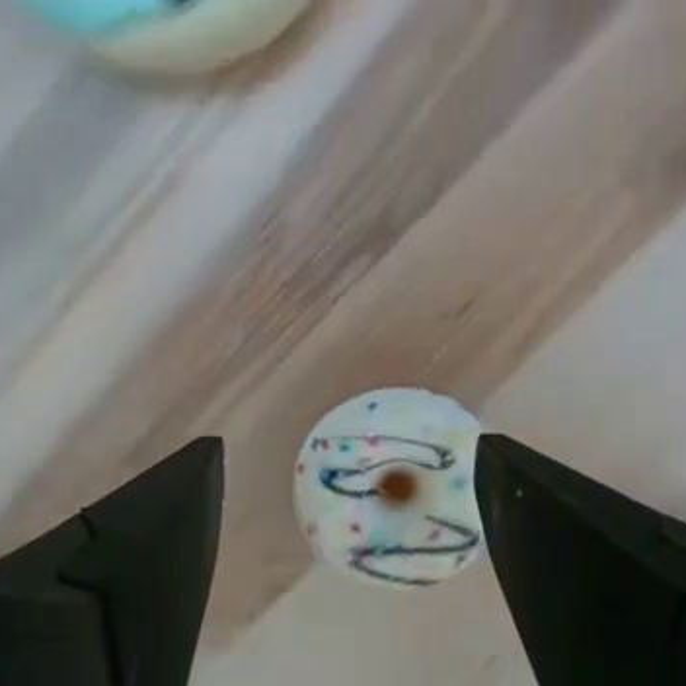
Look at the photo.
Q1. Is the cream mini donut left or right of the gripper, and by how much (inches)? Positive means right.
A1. 0.4

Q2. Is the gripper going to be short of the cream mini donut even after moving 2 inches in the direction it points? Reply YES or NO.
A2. NO

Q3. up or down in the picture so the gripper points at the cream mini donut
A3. down

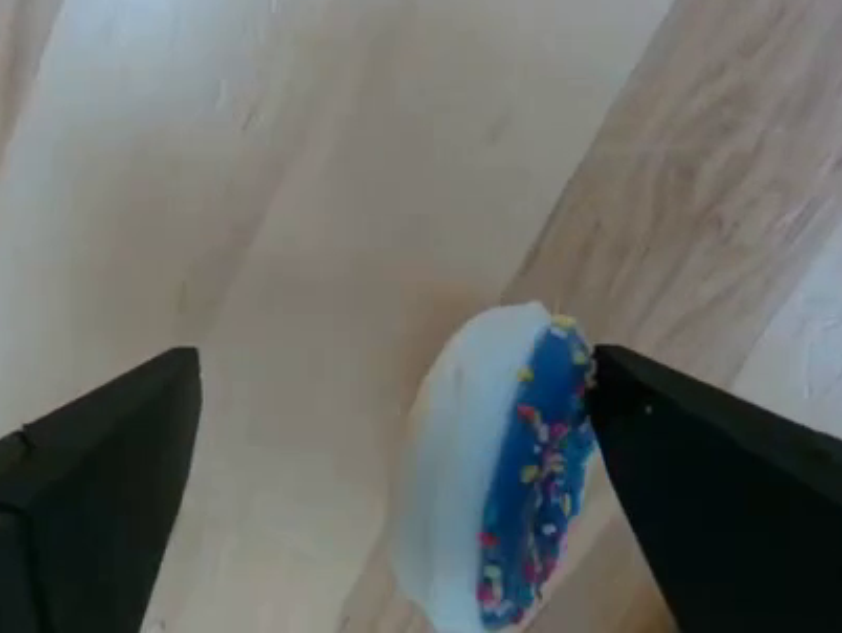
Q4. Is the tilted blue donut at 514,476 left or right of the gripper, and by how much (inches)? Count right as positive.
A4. 0.6

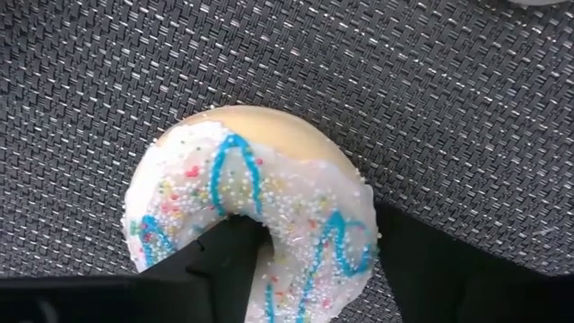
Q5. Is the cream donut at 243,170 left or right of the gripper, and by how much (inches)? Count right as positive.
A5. -0.9

